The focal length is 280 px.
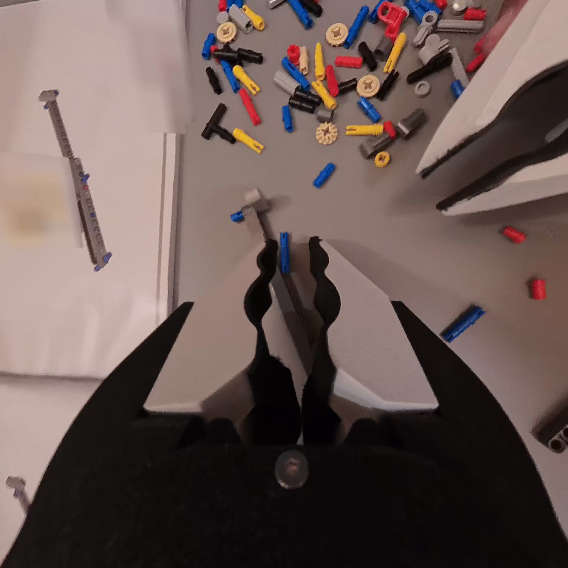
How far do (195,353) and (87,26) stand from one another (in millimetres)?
255

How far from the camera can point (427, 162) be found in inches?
4.05

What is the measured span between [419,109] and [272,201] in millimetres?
94

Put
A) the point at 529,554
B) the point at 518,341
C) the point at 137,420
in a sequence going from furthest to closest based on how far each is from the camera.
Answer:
the point at 518,341 > the point at 137,420 > the point at 529,554

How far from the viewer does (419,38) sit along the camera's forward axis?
14.6 cm

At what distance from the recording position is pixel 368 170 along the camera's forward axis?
0.156 meters

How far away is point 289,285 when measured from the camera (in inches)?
6.46

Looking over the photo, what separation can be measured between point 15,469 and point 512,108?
35.8 centimetres

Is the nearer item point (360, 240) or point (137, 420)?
point (137, 420)

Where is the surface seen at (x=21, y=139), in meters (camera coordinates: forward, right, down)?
(0.202, -0.184, -0.103)

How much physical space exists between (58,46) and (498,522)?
32.1 centimetres

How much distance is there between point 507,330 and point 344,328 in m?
0.112

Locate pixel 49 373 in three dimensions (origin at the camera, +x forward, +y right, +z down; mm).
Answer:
(190, -151, 57)

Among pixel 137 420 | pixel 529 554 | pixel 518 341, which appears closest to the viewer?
pixel 529 554

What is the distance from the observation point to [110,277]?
0.184 m

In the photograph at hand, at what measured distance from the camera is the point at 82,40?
195mm

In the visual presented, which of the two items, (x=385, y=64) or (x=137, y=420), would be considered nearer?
(x=137, y=420)

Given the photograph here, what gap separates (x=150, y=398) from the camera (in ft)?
0.223

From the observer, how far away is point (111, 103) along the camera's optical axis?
0.189 metres

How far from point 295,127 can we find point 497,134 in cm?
11.2

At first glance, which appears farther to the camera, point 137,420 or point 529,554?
point 137,420

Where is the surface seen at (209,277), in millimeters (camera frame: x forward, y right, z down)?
(175, -45, -5)

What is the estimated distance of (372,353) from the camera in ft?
0.251
